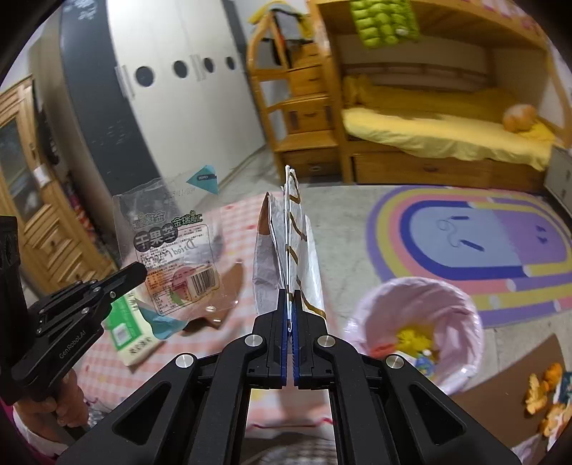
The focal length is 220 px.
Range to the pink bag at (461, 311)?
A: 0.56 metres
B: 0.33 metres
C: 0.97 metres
B
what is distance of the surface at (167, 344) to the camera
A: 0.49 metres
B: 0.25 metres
B
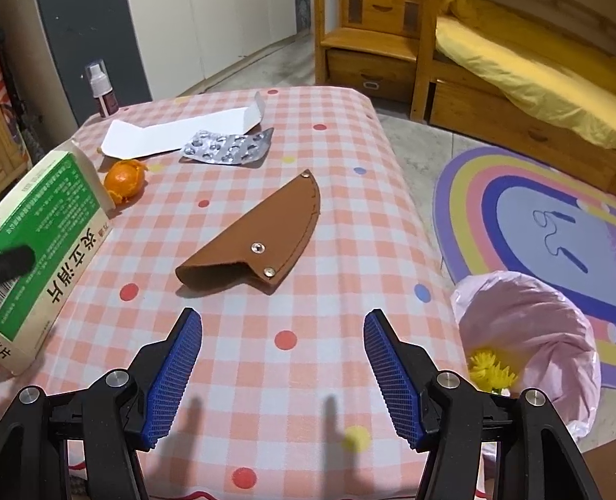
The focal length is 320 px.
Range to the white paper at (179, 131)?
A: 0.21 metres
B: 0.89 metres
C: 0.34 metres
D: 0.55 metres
C
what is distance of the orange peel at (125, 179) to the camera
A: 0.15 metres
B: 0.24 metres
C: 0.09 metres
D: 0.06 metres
B
